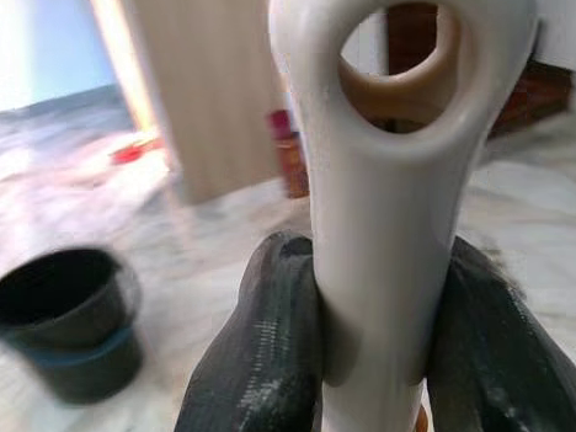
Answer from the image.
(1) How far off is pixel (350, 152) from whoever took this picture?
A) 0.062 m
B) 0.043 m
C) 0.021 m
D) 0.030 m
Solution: A) 0.062 m
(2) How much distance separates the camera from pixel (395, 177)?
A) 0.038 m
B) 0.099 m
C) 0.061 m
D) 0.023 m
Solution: C) 0.061 m
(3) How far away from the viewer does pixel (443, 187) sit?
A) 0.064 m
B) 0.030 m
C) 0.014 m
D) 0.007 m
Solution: A) 0.064 m
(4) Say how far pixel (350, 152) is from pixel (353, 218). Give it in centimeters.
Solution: 0.9 cm.
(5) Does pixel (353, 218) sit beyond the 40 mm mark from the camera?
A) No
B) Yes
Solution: B) Yes
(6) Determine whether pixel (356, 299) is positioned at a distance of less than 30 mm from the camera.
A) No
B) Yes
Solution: A) No
